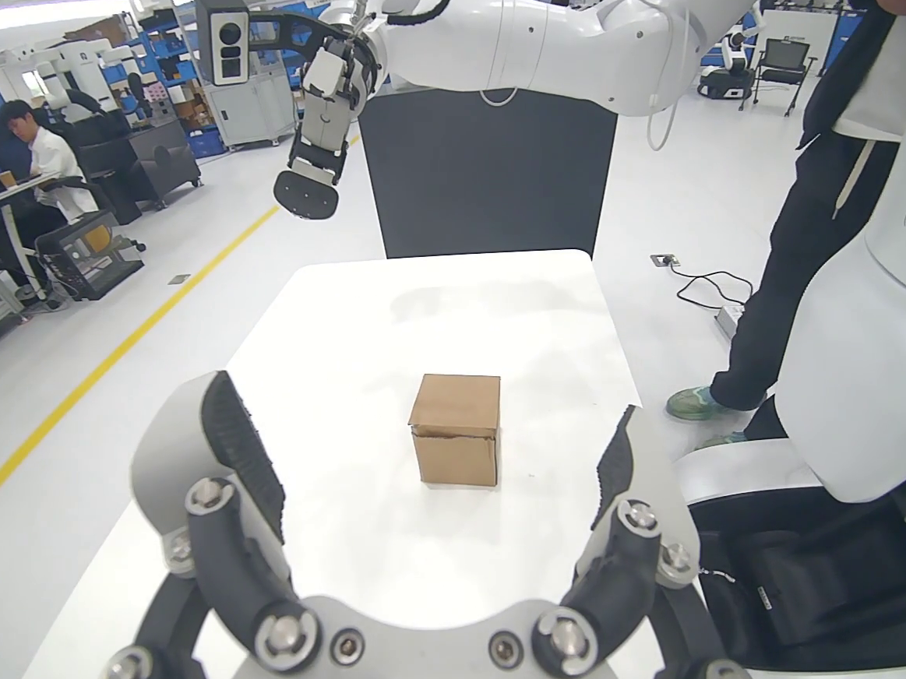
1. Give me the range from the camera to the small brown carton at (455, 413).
34.5 centimetres.
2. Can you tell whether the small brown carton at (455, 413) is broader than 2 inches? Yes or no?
yes
